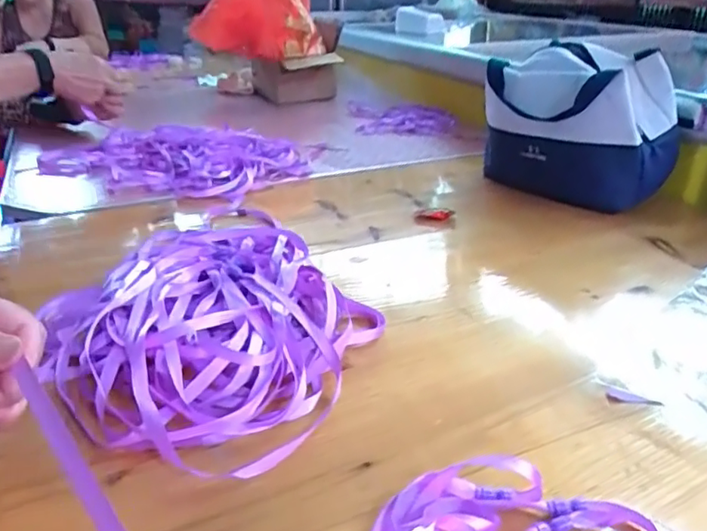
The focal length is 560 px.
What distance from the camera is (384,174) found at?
89.0cm

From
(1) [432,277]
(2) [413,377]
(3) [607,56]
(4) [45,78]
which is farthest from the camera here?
(4) [45,78]

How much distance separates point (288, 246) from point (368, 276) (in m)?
0.136

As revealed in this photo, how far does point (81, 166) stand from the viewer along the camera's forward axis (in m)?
0.908

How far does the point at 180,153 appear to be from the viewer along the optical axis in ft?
2.952

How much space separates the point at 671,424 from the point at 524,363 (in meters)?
0.105

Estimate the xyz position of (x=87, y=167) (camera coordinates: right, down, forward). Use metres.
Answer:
(-0.425, -0.156, 0.902)

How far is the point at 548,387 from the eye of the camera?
0.418 m

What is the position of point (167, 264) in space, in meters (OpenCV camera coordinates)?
(-0.173, -0.001, 0.524)

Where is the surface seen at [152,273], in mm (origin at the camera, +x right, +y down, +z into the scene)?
(-176, 7, 496)

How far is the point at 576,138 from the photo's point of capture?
72.6 cm

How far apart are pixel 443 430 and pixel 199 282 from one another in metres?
0.248

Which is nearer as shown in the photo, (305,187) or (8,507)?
(8,507)

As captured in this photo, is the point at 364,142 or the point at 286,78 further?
the point at 286,78

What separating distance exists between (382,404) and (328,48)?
118.6 cm

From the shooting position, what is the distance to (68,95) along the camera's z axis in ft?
3.319

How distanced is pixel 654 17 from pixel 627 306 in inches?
95.48

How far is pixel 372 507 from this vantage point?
1.078 ft

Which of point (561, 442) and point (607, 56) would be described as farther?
point (607, 56)

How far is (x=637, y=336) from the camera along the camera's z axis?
1.540 ft

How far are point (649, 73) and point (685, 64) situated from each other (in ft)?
5.294

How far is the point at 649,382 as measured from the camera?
1.380 ft

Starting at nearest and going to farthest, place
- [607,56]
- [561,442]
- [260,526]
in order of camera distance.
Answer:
[260,526], [561,442], [607,56]
